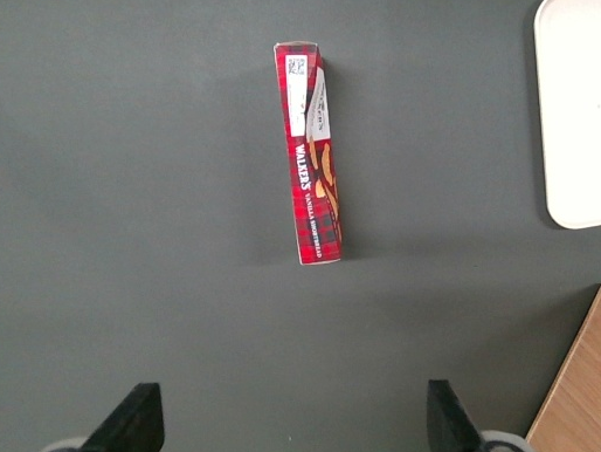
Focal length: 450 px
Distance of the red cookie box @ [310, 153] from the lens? 43.9 centimetres.
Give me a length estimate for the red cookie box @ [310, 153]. 22.0 centimetres.
